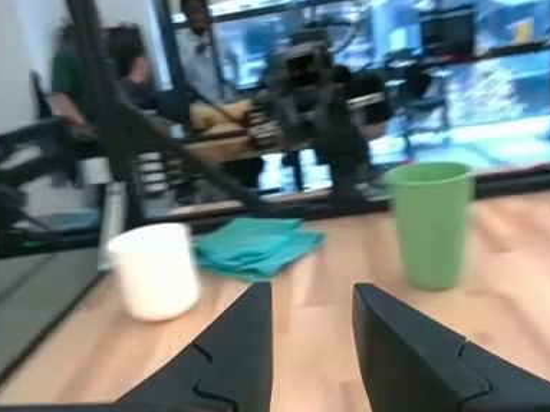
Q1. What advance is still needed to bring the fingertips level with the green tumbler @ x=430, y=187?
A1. 13.4 in

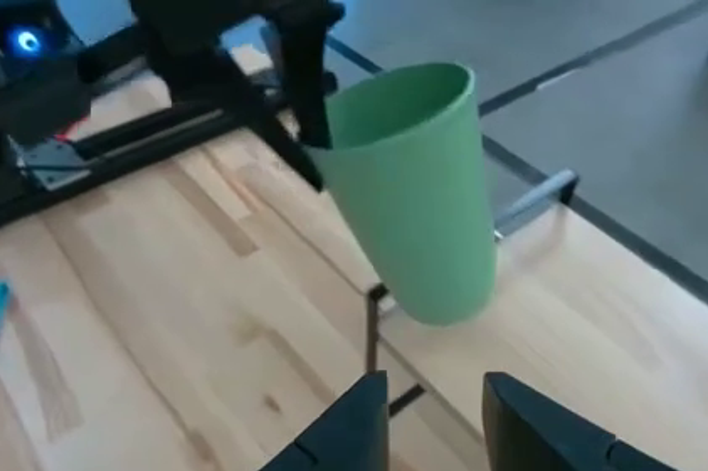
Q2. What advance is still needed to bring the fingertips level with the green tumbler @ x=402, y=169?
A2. 5.8 in

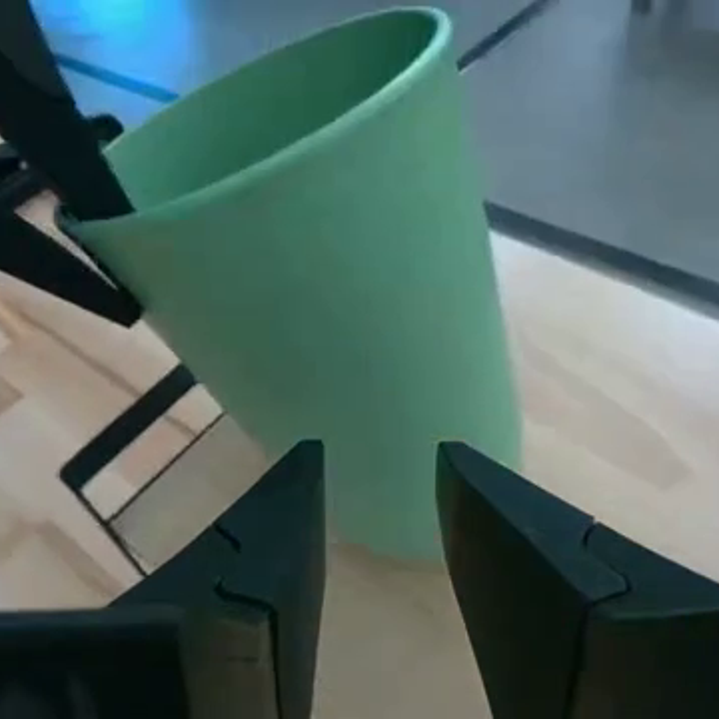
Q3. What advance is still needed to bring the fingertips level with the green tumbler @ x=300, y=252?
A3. 0.4 in

